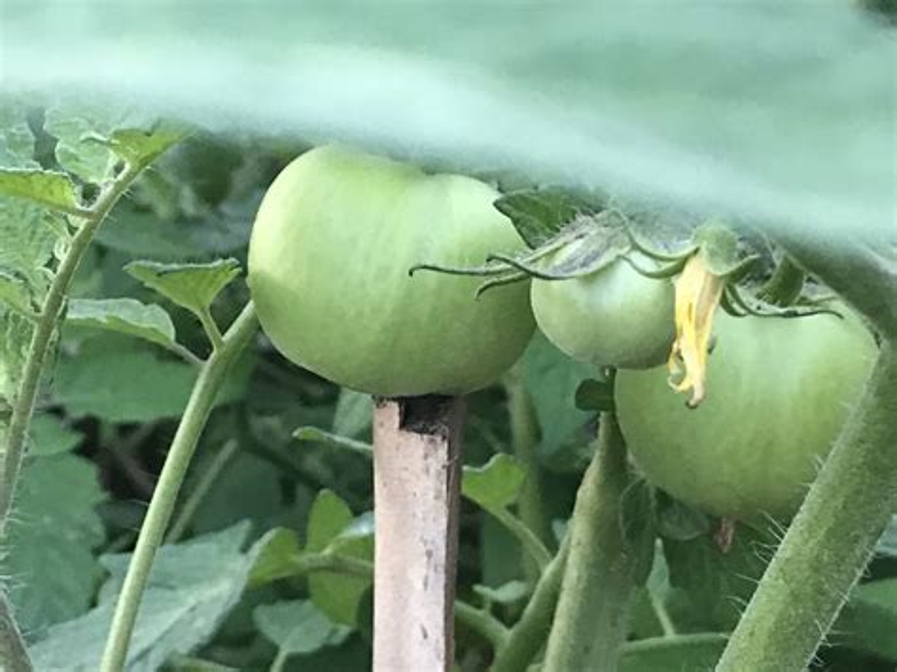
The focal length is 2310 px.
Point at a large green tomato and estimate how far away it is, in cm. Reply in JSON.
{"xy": [368, 279], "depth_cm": 56.8}
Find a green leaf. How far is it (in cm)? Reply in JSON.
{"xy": [335, 585], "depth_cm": 79.1}
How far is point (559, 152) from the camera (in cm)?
35.0
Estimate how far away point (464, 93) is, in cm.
35.1
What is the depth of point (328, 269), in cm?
57.1
